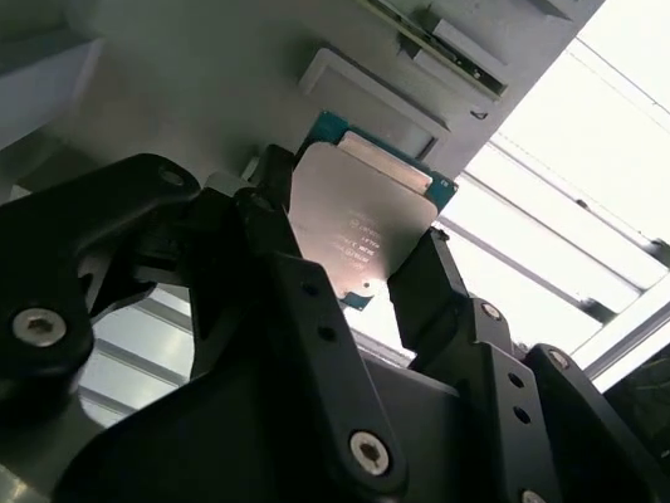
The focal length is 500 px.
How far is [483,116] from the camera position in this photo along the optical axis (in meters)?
0.19

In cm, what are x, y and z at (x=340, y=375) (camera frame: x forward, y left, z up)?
(7.1, -0.1, -1.8)

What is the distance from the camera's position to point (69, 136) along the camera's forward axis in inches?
7.60

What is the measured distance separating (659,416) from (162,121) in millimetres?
1701

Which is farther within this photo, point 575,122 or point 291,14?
point 575,122

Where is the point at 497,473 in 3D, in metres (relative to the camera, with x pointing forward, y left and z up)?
(0.071, -0.023, -0.031)

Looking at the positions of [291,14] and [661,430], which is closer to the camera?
[291,14]

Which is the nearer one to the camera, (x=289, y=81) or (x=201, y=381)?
(x=201, y=381)

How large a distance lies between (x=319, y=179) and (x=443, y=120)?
79 mm

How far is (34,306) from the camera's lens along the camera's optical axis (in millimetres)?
63

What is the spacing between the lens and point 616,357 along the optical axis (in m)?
0.26

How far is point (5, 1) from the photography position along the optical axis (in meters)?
0.17

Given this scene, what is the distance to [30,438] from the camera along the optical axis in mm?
57

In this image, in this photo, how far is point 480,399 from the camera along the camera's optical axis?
88 mm

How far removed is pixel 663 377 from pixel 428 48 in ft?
5.09

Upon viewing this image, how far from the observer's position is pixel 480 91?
163 mm

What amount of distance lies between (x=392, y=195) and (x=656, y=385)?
1578 mm

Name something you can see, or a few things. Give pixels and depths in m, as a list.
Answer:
- cpu (363,219): 0.140 m
